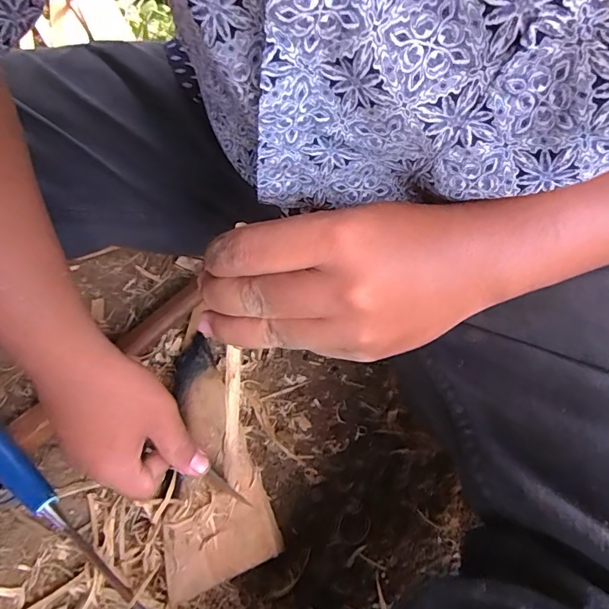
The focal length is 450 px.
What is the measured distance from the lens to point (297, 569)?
367 mm

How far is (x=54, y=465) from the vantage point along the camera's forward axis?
42.9 centimetres

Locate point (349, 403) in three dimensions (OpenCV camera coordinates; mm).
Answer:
(43, 93, 435)

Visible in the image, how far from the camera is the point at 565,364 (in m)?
0.227

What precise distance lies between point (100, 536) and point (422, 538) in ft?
0.862

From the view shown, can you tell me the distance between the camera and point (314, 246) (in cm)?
19.4

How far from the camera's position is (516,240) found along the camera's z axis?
22.0cm

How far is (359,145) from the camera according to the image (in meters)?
0.228

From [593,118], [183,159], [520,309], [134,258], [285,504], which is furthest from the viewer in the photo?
[134,258]

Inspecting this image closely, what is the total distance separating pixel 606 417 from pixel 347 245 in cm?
14.8

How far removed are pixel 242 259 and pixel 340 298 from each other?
0.047 meters

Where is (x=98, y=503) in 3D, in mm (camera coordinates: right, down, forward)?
(-175, 168, 403)

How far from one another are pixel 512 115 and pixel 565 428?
0.499 feet

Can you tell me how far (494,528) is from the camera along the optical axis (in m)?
0.246

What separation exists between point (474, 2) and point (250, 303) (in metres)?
0.152

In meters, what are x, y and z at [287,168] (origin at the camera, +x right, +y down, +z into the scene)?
(-0.010, -0.079, 0.254)

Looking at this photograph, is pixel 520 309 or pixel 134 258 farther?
pixel 134 258

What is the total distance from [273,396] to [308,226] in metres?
0.279

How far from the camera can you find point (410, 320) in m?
0.212

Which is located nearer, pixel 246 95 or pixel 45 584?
pixel 246 95

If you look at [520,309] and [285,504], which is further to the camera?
[285,504]

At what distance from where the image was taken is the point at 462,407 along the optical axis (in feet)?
0.898

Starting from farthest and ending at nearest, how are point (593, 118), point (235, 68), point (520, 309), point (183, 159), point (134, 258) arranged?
point (134, 258), point (183, 159), point (520, 309), point (235, 68), point (593, 118)
